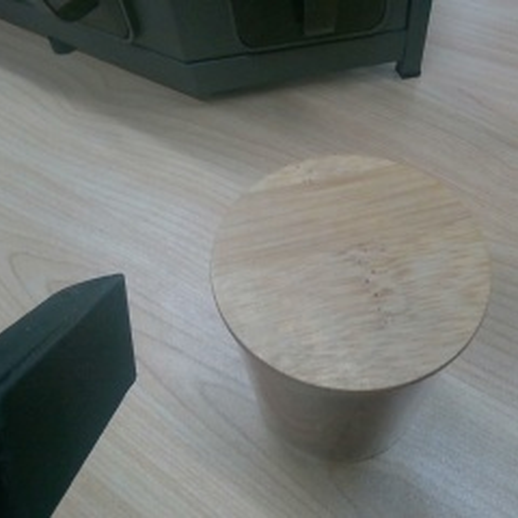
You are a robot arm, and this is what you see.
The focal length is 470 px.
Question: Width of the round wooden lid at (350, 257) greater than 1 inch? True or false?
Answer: true

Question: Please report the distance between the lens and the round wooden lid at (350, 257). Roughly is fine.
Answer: The depth of the round wooden lid at (350, 257) is 4 inches.

